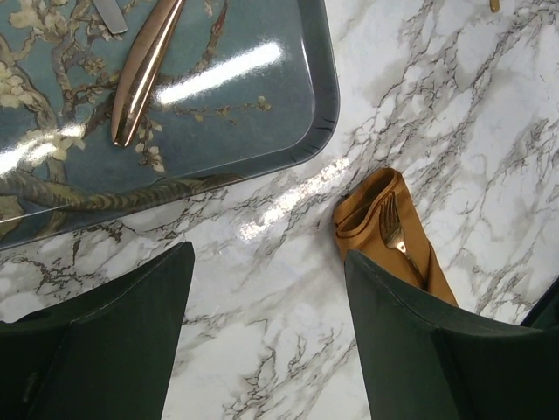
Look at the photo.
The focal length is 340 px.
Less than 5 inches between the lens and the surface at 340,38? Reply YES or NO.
NO

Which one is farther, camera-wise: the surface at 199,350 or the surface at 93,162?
surface at 199,350

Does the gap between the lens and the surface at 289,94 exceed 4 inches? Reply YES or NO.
YES

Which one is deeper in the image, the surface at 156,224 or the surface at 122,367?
surface at 156,224

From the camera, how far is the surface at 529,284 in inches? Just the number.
16.9

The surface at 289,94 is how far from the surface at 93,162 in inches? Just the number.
5.3

